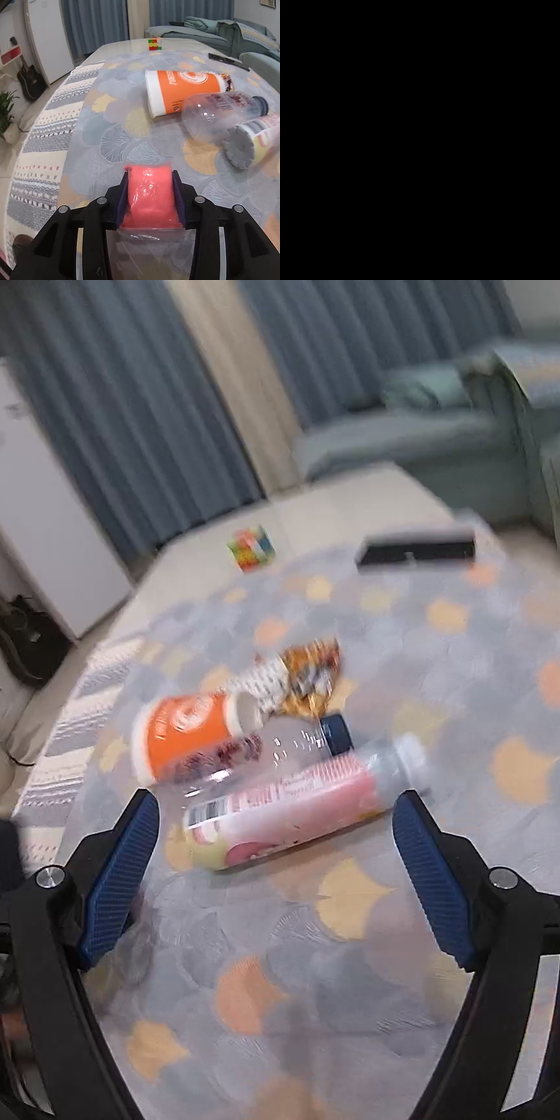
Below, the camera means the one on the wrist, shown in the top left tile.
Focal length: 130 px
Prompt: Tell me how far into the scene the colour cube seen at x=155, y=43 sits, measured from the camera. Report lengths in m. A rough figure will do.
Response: 0.44 m

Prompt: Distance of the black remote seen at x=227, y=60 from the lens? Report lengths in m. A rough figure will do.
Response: 0.34 m

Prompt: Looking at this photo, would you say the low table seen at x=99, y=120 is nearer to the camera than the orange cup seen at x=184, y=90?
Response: No

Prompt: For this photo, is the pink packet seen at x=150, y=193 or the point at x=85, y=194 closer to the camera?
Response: The pink packet seen at x=150, y=193

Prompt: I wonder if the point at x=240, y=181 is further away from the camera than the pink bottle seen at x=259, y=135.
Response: Yes

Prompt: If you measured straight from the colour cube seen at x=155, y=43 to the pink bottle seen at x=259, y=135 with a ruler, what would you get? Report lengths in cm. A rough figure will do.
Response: 54 cm

